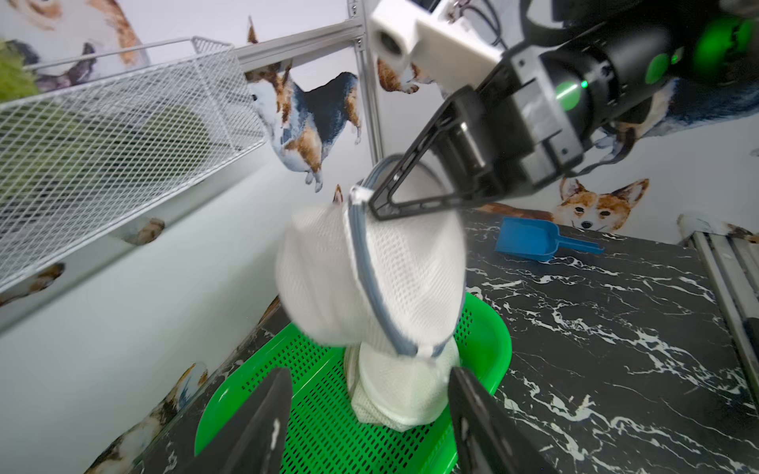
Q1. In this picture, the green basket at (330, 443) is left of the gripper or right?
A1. left

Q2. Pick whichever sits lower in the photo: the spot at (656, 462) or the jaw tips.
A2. the spot at (656, 462)

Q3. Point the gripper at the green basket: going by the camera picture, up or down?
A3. down

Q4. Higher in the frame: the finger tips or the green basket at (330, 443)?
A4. the finger tips

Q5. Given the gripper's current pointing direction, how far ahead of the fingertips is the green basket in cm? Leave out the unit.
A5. 14.2

